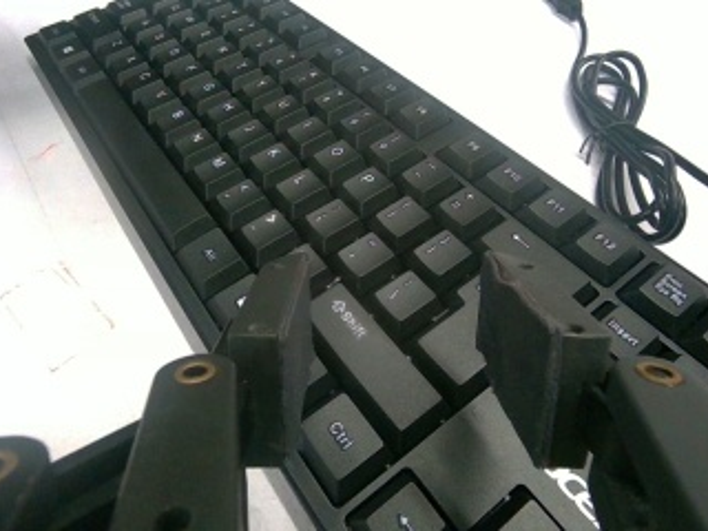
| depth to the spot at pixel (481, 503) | 110 mm |
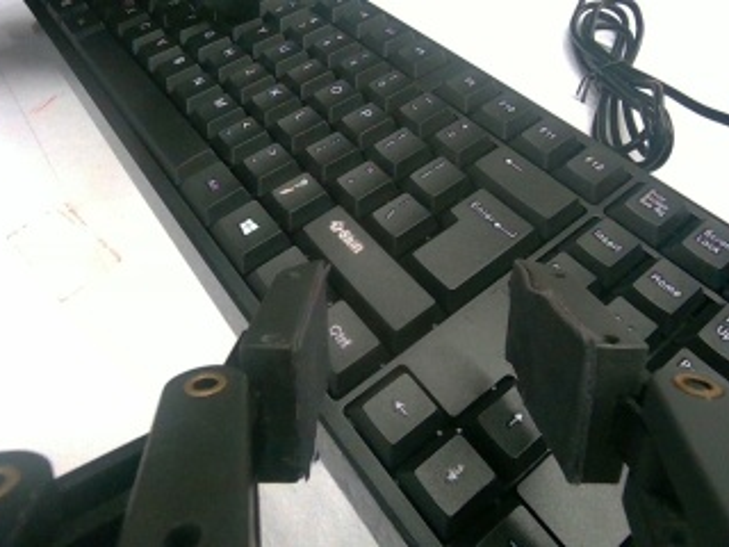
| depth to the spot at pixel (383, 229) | 146 mm |
